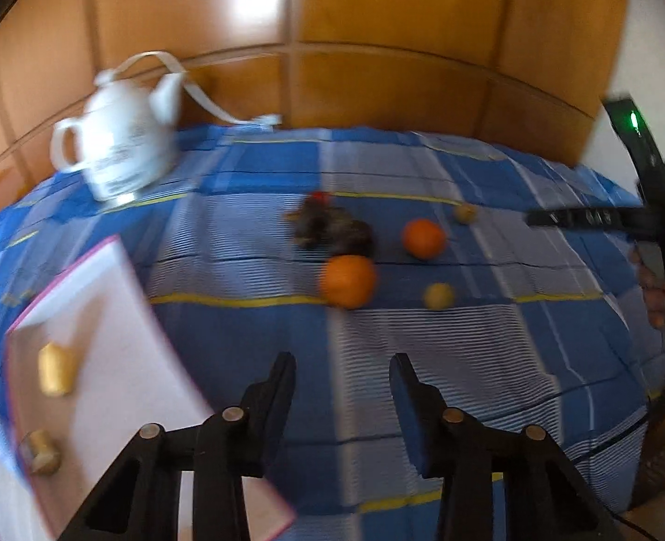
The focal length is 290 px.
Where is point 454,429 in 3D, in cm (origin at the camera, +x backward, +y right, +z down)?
(-6.7, 3.5, 4.5)

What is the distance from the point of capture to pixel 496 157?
0.440m

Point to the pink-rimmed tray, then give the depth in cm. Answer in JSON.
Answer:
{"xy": [112, 333], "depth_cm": 19.1}

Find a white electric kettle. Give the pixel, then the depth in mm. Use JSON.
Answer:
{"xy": [116, 152], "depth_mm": 269}

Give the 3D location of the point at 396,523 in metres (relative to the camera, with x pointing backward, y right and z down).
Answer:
(-0.119, 0.038, 0.154)

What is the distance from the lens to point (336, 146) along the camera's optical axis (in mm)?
417

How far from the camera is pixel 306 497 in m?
0.130

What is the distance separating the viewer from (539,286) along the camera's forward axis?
0.250 meters

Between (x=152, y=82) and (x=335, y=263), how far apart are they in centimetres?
50.5

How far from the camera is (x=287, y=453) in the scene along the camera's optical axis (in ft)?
0.479

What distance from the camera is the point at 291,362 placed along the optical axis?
0.107 m

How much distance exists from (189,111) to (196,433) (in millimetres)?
553

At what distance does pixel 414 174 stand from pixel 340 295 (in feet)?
0.820

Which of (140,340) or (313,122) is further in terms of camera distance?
(313,122)

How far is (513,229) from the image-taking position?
313mm

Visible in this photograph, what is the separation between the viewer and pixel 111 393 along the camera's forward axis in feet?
0.517

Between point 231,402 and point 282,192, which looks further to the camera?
point 282,192

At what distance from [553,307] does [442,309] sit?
0.456ft

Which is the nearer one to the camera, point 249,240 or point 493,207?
point 249,240
